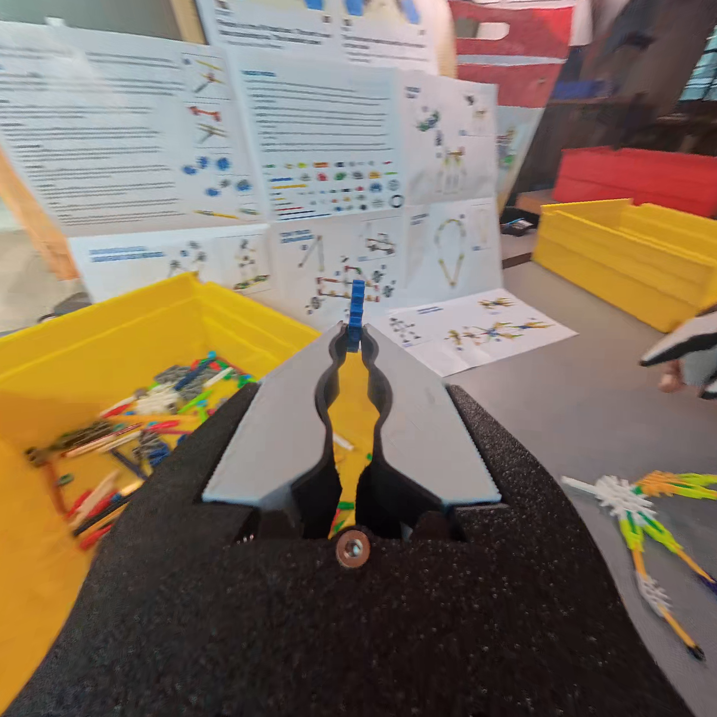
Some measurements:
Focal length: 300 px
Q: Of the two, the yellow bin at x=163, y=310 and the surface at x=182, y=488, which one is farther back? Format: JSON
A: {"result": "yellow bin at x=163, y=310"}
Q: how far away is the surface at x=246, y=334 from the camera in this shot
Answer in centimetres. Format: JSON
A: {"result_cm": 30.3}
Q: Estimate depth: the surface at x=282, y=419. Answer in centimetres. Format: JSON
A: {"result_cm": 8.3}
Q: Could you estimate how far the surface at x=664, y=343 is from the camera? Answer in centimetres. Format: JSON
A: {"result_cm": 24.3}
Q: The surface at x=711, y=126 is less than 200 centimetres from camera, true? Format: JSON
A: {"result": false}
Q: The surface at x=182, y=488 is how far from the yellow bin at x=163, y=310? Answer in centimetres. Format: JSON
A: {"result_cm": 30.6}
